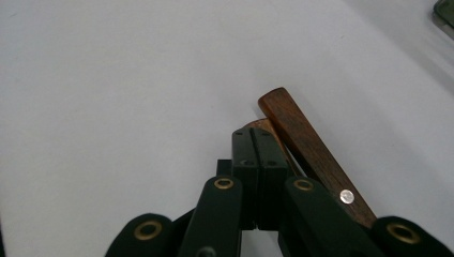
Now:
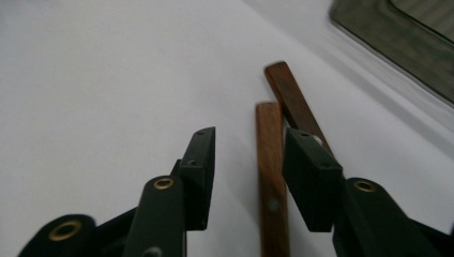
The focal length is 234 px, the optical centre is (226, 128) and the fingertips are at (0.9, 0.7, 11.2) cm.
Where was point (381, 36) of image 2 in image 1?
out of view
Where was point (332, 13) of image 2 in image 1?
[439, 8]
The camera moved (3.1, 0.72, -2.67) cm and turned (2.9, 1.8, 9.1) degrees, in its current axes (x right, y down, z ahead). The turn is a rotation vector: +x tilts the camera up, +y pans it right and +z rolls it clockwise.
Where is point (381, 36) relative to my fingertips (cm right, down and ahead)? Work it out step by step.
In image 1: out of view, so can't triangulate
Depth: about 15.2 cm
Right of the camera = (x - centre x) * depth / focal length = (381 - 226) * 15.2 / 234 = 10.1 cm
Down from the camera = (y - centre y) * depth / focal length = (36 - 128) * 15.2 / 234 = -6.0 cm
From the fingertips = (right, down, depth) - fingertips = (10.1, -6.0, 15.2) - (0.9, 0.7, 11.2) = (9.2, -6.7, 4.0) cm
Between the fingers? no
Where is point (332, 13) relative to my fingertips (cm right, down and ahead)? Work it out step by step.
In image 1: (439, 8)
Lens distortion: small
Corrected for the turn = (439, 8) rotated by (-2.9, -1.8, -9.1) degrees = (401, -4)
Parallax in x = 401 - 332 = 69 px
Pixels from centre = 401 - 226 = 175 px
Depth = (focal length * move right - pixels from centre * move ahead) / parallax = (234 * 3.1 - 175 * (-2.67)) / 69 = (725.4 - (-467.25)) / 69 = 1192.65 / 69 = 17.3 cm
Right of the camera: about 7.9 cm
Down from the camera: about -8.7 cm
From the fingertips = (right, down, depth) - fingertips = (7.9, -8.7, 17.3) - (0.9, 0.7, 11.2) = (7.0, -9.4, 6.1) cm
Between the fingers? no
